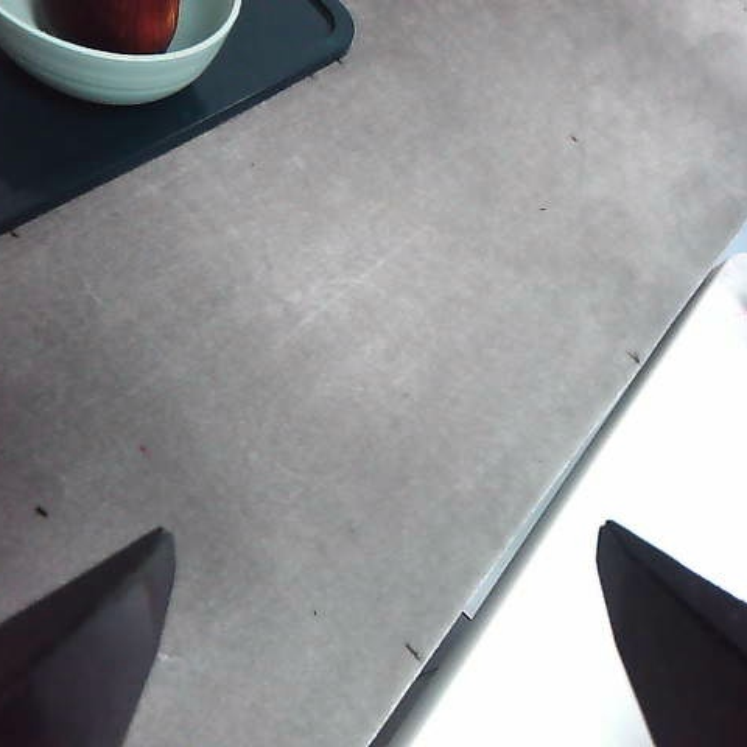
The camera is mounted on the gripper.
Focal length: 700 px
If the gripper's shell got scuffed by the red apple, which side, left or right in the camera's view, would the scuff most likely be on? left
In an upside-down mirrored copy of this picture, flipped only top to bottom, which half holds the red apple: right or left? left
